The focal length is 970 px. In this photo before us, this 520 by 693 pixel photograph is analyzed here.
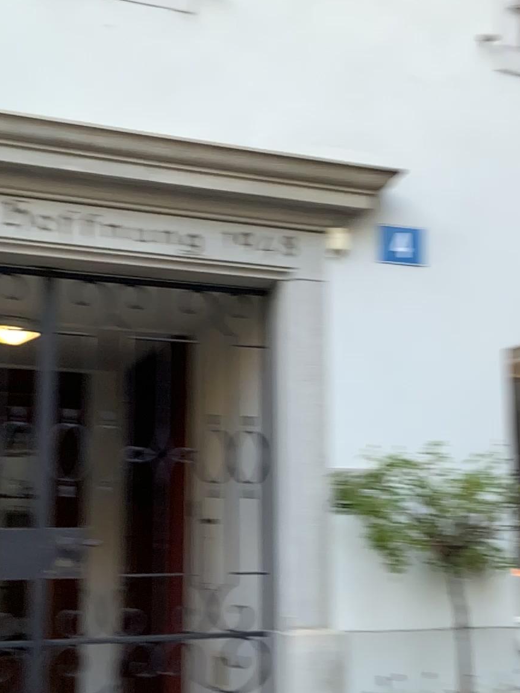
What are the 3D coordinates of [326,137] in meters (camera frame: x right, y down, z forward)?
(0.26, -0.82, 3.80)

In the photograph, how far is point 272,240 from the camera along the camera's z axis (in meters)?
3.62

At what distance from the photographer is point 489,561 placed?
142 inches

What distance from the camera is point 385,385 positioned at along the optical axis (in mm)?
3680

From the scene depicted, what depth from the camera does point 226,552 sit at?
4764 millimetres

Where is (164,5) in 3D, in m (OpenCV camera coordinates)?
(-0.36, -1.28, 3.69)

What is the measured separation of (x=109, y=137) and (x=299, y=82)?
2.84 ft

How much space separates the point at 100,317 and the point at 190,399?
78cm

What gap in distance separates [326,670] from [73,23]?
250 cm

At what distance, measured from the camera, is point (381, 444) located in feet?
11.9

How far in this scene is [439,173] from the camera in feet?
12.9

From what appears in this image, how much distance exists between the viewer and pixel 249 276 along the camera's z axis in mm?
3608

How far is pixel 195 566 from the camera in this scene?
4.83 meters

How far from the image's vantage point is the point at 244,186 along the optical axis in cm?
353

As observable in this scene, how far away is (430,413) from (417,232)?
0.72 meters

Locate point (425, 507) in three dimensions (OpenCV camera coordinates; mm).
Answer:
(562, 545, 3252)
